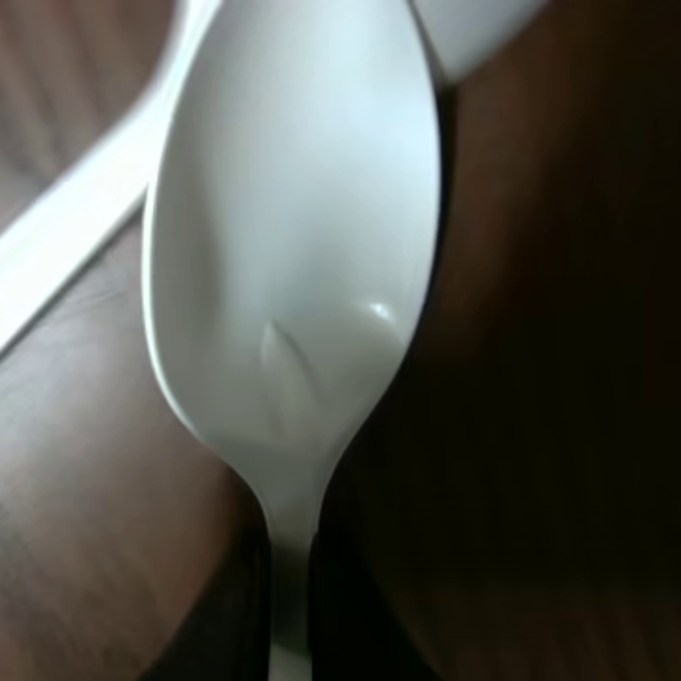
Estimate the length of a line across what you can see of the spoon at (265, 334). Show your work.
Real span ≈ 3.6 cm
Endpoints: (146, 328), (407, 343)
Apparent span = √((407 - 146)² + (343 - 328)²) = 261 px
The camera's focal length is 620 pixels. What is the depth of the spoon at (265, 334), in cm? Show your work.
Distance = focal length × real span / apparent span = 620 × 3.6 / 261 = 8.6 cm
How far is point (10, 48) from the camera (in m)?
0.077
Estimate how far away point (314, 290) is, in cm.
8.4
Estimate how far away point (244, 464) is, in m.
0.093
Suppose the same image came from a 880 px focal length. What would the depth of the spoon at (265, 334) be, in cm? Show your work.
Distance = focal length × real span / apparent span = 880 × 3.6 / 261 = 12.1 cm
